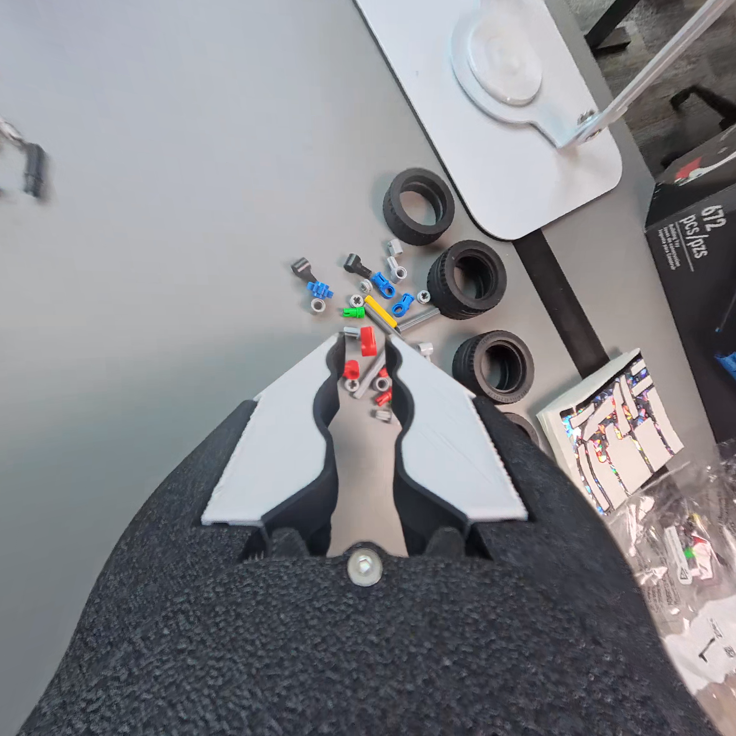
* **distance between the spot at column 278, row 639 and the spot at column 109, row 510 (centimetres):** 14
* **the spot at column 4, row 424 depth value (centimetres):** 13
* **the spot at column 278, row 639 depth estimate (centimetres):** 4
* **the spot at column 251, row 735 observed depth (centimetres):** 4
* **the spot at column 4, row 424 to the spot at column 429, row 138 dist (centimetres):** 27
